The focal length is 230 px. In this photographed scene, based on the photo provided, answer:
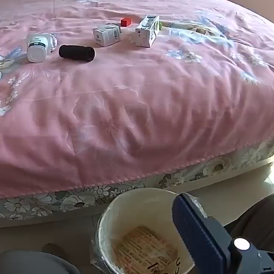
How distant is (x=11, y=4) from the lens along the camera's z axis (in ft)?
3.800

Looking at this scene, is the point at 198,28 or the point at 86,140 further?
the point at 198,28

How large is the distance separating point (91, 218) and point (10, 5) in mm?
1383

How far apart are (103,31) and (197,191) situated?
2.208ft

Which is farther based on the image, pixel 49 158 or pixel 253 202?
pixel 253 202

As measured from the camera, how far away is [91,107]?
0.385 m

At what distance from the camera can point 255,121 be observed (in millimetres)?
465

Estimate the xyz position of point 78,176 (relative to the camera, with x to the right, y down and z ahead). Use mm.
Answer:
(-108, 75, 408)

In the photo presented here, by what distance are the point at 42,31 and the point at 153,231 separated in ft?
2.543

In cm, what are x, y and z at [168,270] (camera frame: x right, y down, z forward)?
(12.3, 42.2, 63.2)

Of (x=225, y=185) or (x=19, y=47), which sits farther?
(x=225, y=185)

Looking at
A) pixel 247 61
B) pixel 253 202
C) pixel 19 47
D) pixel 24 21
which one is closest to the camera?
pixel 247 61

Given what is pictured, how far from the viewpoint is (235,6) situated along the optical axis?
860 millimetres

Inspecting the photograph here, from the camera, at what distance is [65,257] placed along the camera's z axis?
65.3 cm

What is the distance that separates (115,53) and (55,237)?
0.639m

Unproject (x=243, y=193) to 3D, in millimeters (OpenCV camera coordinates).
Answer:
(462, 233, 860)

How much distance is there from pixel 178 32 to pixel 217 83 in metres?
0.233

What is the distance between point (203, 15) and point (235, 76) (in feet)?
1.319

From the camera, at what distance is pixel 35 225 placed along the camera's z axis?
2.400 ft

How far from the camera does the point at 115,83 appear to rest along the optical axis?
1.351 feet

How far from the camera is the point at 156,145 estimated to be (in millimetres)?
423

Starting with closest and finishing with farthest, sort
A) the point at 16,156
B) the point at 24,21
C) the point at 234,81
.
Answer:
the point at 16,156
the point at 234,81
the point at 24,21

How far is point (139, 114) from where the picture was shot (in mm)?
400
